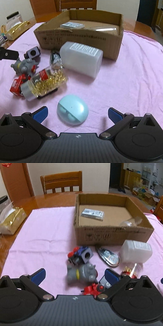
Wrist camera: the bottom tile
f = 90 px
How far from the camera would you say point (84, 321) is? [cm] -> ~3.7 centimetres
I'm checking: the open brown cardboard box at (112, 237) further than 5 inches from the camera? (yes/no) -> yes
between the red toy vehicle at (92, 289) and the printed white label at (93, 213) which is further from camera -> the printed white label
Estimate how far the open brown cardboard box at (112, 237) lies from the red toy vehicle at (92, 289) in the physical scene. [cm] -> ~15.4 centimetres
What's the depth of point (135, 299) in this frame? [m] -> ~0.051 metres
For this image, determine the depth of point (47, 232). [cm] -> ~32.9 centimetres
